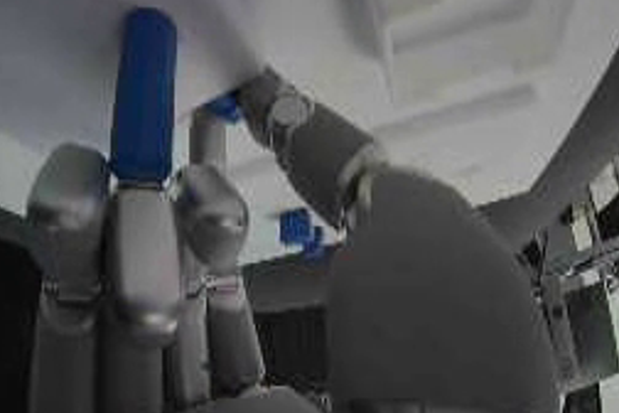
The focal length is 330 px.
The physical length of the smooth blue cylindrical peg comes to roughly 0.043 m.
